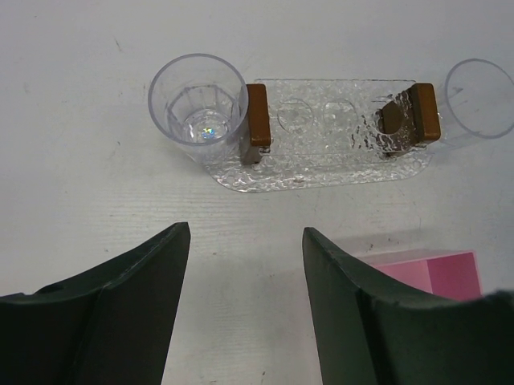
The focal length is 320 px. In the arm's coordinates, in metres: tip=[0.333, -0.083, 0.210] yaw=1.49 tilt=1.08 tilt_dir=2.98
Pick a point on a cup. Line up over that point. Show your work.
Cup: pixel (475, 96)
Going straight down, the gripper lands at: (223, 245)
Offset right in the image ≈ 0.272 m
Offset up in the image ≈ 0.168 m
Image right, in the arm's axes = (cos(yaw), sin(yaw)) = (cos(1.49), sin(1.49)) = (0.081, 0.997)
Image up, in the arm's axes = (-sin(yaw), cos(yaw)) = (-0.997, 0.081)
Move = offset right × image right + offset up × image up = 0.272 × (0.081, 0.997) + 0.168 × (-0.997, 0.081) = (-0.145, 0.285) m
Target = tip + move = (0.333, -0.083) + (-0.145, 0.285) = (0.188, 0.202) m
Distance to move = √((-0.145)² + 0.285²) = 0.320 m
Lined up already (within 0.02 m)? 0.320 ≥ 0.02, so no
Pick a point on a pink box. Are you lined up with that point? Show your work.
Pink box: pixel (446, 274)
Going straight down, the gripper lands at: (223, 245)
Offset right in the image ≈ 0.239 m
Offset up in the image ≈ -0.028 m
Image right, in the arm's axes = (cos(yaw), sin(yaw)) = (cos(1.49), sin(1.49)) = (0.081, 0.997)
Image up, in the arm's axes = (-sin(yaw), cos(yaw)) = (-0.997, 0.081)
Move = offset right × image right + offset up × image up = 0.239 × (0.081, 0.997) + (-0.028) × (-0.997, 0.081) = (0.047, 0.236) m
Target = tip + move = (0.333, -0.083) + (0.047, 0.236) = (0.380, 0.153) m
Distance to move = √(0.047² + 0.236²) = 0.241 m
Lined up (within 0.02 m)? 0.241 ≥ 0.02, so no
